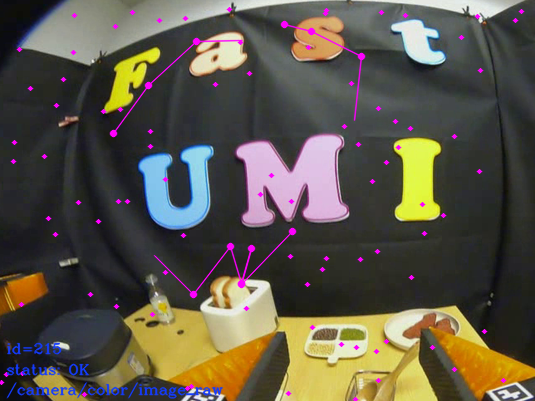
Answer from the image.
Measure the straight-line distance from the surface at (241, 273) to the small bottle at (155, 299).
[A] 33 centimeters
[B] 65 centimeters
[A]
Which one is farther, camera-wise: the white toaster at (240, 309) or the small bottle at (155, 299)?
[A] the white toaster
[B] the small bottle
[B]
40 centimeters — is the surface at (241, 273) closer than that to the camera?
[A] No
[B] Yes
[A]
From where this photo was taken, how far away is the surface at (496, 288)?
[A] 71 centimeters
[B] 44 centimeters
[A]
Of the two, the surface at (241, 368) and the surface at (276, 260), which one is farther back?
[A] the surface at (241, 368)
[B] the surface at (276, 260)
[B]
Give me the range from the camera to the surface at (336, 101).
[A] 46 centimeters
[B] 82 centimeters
[B]
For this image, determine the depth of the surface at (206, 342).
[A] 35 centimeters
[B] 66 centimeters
[B]
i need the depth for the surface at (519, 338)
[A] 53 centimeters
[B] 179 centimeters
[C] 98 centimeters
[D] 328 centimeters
[A]
